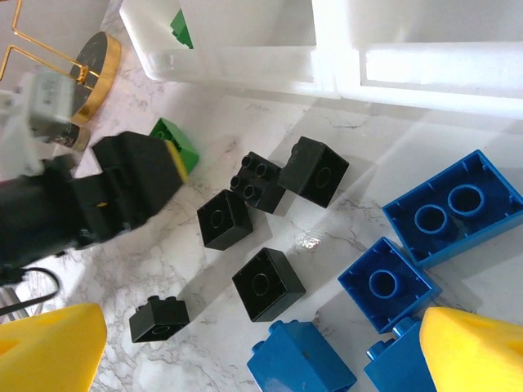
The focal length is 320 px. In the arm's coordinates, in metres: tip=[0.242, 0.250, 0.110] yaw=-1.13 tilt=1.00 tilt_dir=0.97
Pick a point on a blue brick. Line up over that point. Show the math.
Blue brick: at (387, 287)
Where the gripper would land: (363, 324)
Gap right in the picture ~ 0.011 m
Gap up in the picture ~ 0.016 m
Picture right, in the arm's axes = (cos(yaw), sin(yaw)) = (cos(-1.13), sin(-1.13)) = (0.427, -0.904)
Picture up, in the arm's axes = (-sin(yaw), cos(yaw)) = (0.904, 0.427)
Move = gap right * picture right + gap up * picture up = 0.011 * (0.427, -0.904) + 0.016 * (0.904, 0.427) = (0.019, -0.003) m
New position = tip + move = (0.242, 0.250) + (0.019, -0.003) = (0.261, 0.247) m
Length of the move = sqrt(0.019**2 + (-0.003)**2) = 0.019 m
Lined up already (within 0.02 m)? 0.019 < 0.02, so yes
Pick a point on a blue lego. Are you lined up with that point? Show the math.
Blue lego: at (295, 359)
Where the gripper would land: (363, 324)
Gap right in the picture ~ -0.032 m
Gap up in the picture ~ -0.016 m
Picture right, in the arm's axes = (cos(yaw), sin(yaw)) = (cos(-1.13), sin(-1.13)) = (0.427, -0.904)
Picture up, in the arm's axes = (-sin(yaw), cos(yaw)) = (0.904, 0.427)
Move = gap right * picture right + gap up * picture up = -0.032 * (0.427, -0.904) + (-0.016) * (0.904, 0.427) = (-0.028, 0.022) m
New position = tip + move = (0.242, 0.250) + (-0.028, 0.022) = (0.214, 0.272) m
Length of the move = sqrt((-0.028)**2 + 0.022**2) = 0.036 m
Lined up (within 0.02 m)? 0.036 >= 0.02, so no
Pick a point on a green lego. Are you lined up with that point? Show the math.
Green lego: at (166, 131)
Where the gripper would land: (363, 324)
Gap right in the picture ~ -0.174 m
Gap up in the picture ~ 0.174 m
Picture right, in the arm's axes = (cos(yaw), sin(yaw)) = (cos(-1.13), sin(-1.13)) = (0.427, -0.904)
Picture up, in the arm's axes = (-sin(yaw), cos(yaw)) = (0.904, 0.427)
Move = gap right * picture right + gap up * picture up = -0.174 * (0.427, -0.904) + 0.174 * (0.904, 0.427) = (0.083, 0.232) m
New position = tip + move = (0.242, 0.250) + (0.083, 0.232) = (0.325, 0.482) m
Length of the move = sqrt(0.083**2 + 0.232**2) = 0.246 m
Lined up (within 0.02 m)? 0.246 >= 0.02, so no
